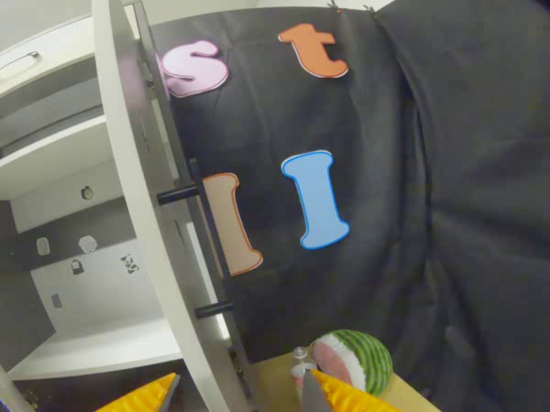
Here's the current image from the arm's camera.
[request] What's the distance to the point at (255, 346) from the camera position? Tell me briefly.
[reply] Depth: 74.6 centimeters.
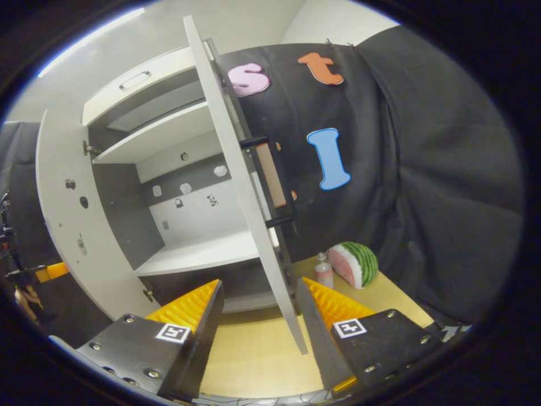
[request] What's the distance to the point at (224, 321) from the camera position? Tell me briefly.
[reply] Depth: 51.3 centimeters.
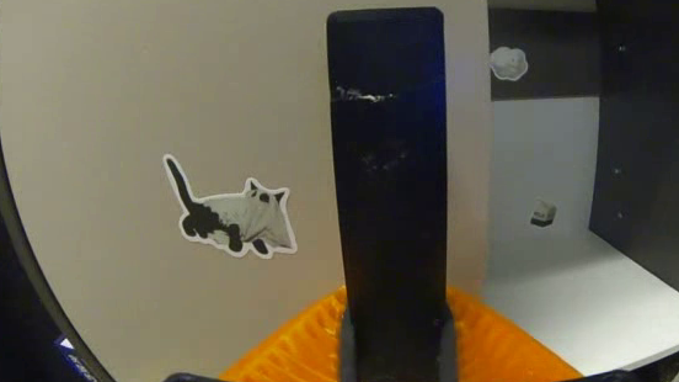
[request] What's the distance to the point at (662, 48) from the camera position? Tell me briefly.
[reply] Depth: 25.1 centimeters.
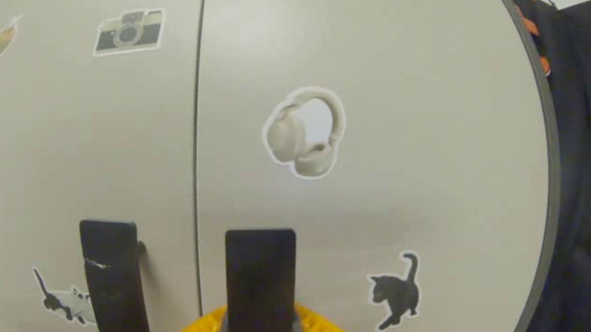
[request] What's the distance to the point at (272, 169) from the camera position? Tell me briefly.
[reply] Depth: 15.9 centimeters.
